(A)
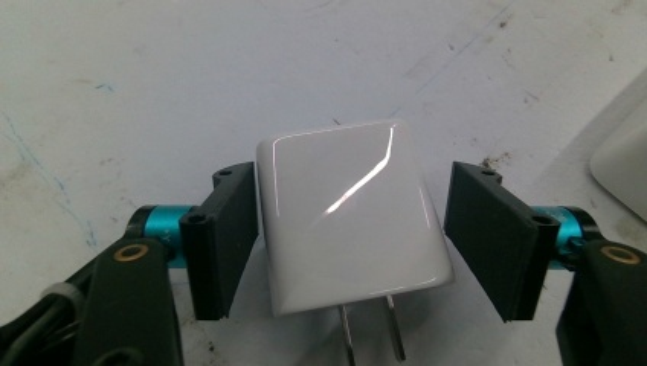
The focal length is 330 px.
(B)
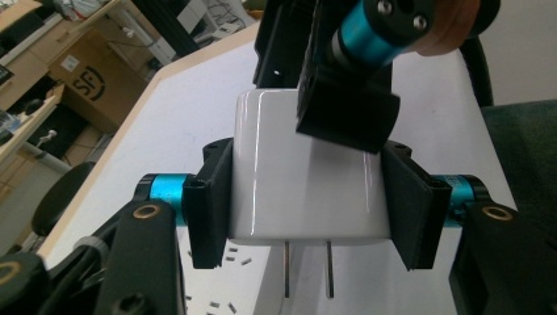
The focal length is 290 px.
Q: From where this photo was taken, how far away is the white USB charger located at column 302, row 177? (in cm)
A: 8.8 cm
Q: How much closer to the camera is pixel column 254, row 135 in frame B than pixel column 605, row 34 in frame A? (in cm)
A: 5.8 cm
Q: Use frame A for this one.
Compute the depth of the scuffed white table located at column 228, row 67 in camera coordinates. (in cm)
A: 13.9 cm
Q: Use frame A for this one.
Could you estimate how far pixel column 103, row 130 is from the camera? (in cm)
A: 12.6 cm
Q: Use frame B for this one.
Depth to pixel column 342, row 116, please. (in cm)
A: 9.0 cm
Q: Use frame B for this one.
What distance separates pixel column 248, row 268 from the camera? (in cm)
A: 18.7 cm
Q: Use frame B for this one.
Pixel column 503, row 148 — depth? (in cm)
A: 27.3 cm
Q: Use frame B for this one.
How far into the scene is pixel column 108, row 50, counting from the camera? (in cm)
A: 256.6 cm
